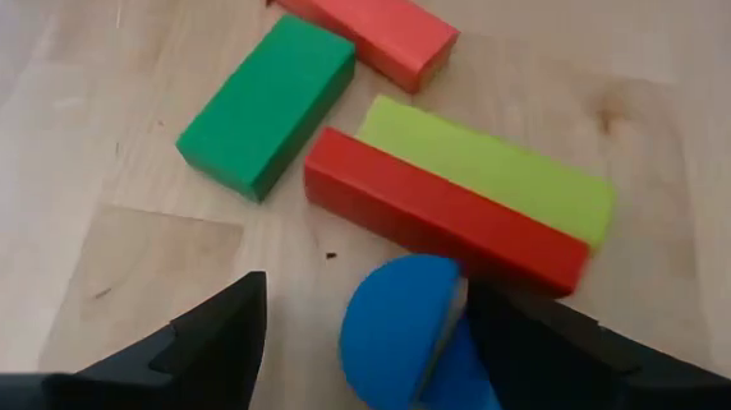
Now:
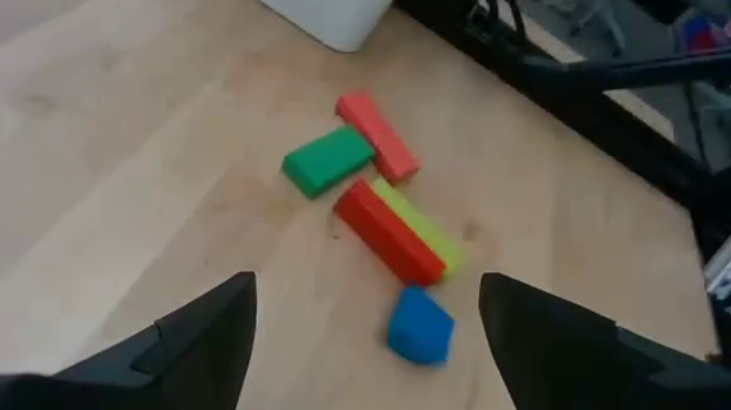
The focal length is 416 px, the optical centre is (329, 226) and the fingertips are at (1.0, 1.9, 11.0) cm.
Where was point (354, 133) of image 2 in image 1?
[302, 24]
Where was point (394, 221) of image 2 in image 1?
[430, 191]
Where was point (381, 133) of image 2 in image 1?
[361, 2]
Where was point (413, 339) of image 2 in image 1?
out of view
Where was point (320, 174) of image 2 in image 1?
[252, 158]
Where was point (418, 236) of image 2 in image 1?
[497, 203]
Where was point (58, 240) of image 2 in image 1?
out of view
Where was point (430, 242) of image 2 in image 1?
[528, 205]
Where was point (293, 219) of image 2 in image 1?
[240, 247]
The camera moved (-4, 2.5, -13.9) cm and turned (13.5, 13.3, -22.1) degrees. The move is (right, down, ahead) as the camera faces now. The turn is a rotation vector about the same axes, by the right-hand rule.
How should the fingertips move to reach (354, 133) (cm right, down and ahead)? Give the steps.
In image 1: (302, 24)
Lens distortion: small
With the camera's turn undone = (302, 24) rotated by (-13.5, -13.3, 22.1) degrees = (267, 116)
Shift in x = 267 − 354 = -87 px
Pixels from centre = 267 − 329 = -62 px
Depth = (focal length × move right − pixels from centre × move ahead) / shift = (416 × (-4) − (-62) × (-13.9)) / (-87) = (-1664 − 861.8) / (-87) = -2525.8 / (-87) = 29.0 cm
Right of the camera = (x − centre x) × depth / focal length = (354 − 329) × 29.0 / 416 = 1.7 cm
Down from the camera = (y − centre y) × depth / focal length = (133 − 226) × 29.0 / 416 = -6.5 cm
From the fingertips = (right, down, depth) − fingertips = (1.7, -6.5, 29.0) − (1.0, 1.9, 11.0) = (0.7, -8.4, 18.0) cm
If I closed now, would that point be between the fingertips? no
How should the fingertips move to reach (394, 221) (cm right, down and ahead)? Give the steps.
In image 1: (430, 191)
Lens distortion: small
With the camera's turn undone = (430, 191) rotated by (-13.5, -13.3, 22.1) degrees = (321, 309)
Shift in y = 309 − 221 = 88 px
Pixels from centre = 309 − 226 = 83 px
Depth = (focal length × move down − pixels from centre × move ahead) / shift = (416 × 2.5 − 83 × (-13.9)) / 88 = (1040 − (-1153.7)) / 88 = 2193.7 / 88 = 24.9 cm
Right of the camera = (x − centre x) × depth / focal length = (394 − 329) × 24.9 / 416 = 3.9 cm
Down from the camera = (y − centre y) × depth / focal length = (221 − 226) × 24.9 / 416 = -0.3 cm
From the fingertips = (right, down, depth) − fingertips = (3.9, -0.3, 24.9) − (1.0, 1.9, 11.0) = (2.9, -2.2, 13.9) cm
If I closed now, would that point be between the fingertips? no
